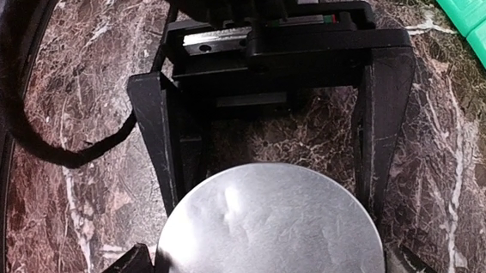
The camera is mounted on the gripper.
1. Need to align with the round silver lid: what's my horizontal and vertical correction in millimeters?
0 mm to the right, 9 mm up.
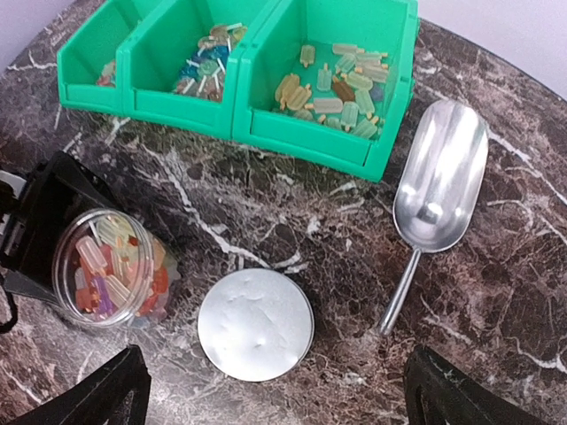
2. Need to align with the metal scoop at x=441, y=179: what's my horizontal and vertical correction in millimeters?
115 mm to the right, 27 mm up.
